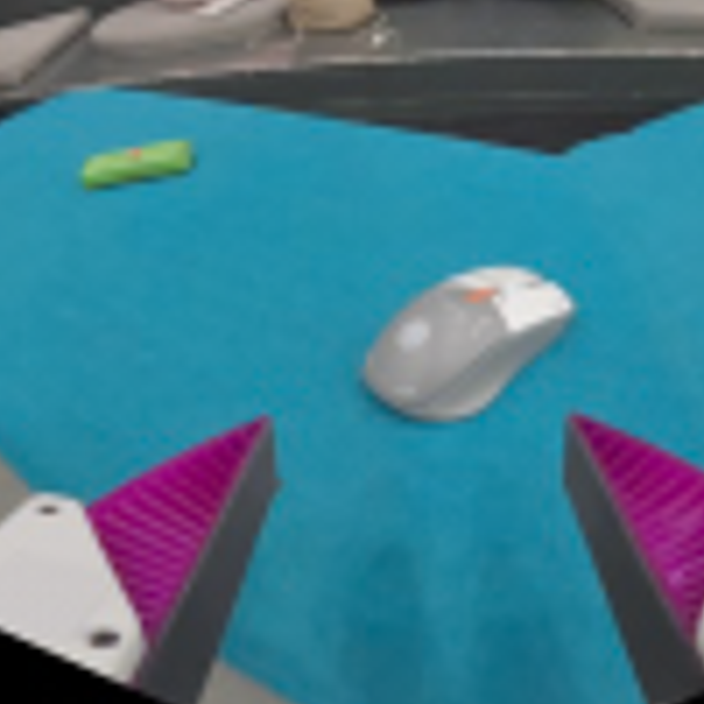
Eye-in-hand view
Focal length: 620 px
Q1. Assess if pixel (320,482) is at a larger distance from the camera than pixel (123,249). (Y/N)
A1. N.

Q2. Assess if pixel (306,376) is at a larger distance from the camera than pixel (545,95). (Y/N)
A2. N.

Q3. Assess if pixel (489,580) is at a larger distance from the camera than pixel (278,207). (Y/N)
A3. N.

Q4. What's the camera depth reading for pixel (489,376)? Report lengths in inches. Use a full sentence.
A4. The distance between the camera and pixel (489,376) comes out to 12.2 in.

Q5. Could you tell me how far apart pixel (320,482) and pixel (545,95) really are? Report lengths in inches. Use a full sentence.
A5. The 3D distance between pixel (320,482) and pixel (545,95) comes to 27.9 in.

